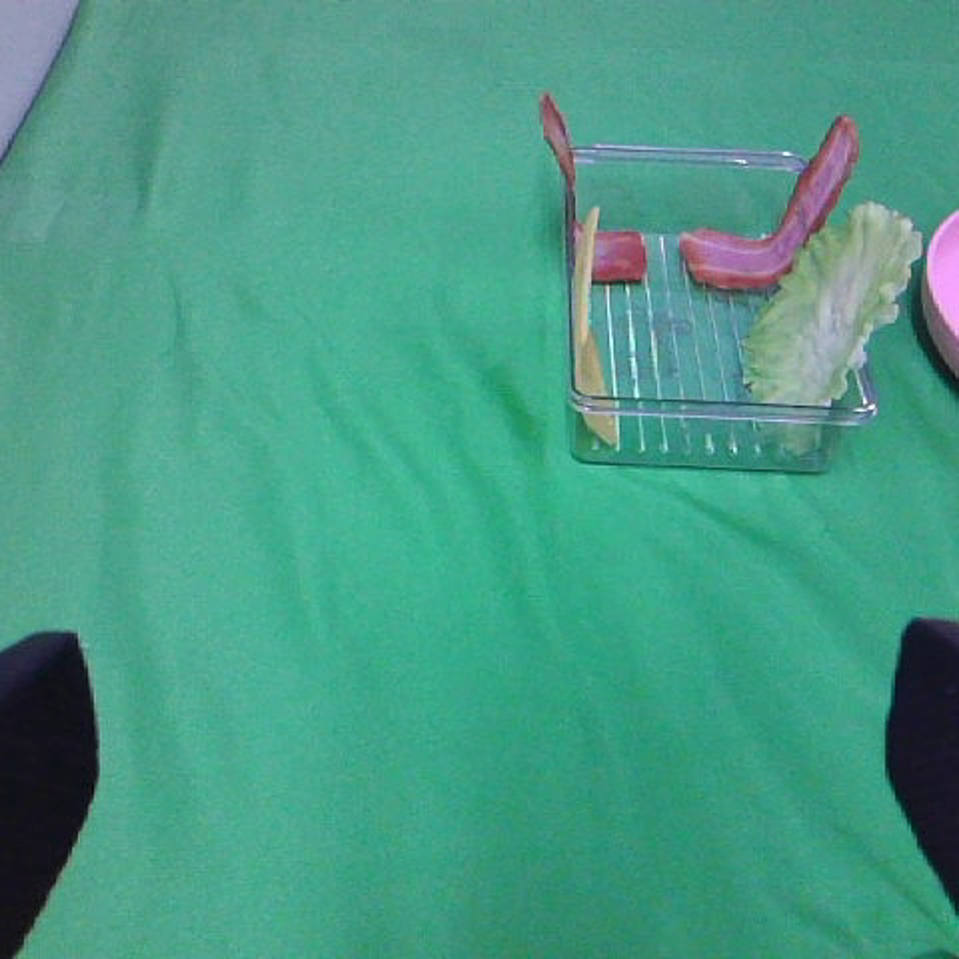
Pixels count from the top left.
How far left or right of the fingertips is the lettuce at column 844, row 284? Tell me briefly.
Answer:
16.8 centimeters to the right, roughly.
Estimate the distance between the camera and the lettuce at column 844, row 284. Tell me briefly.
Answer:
45.7 centimeters.
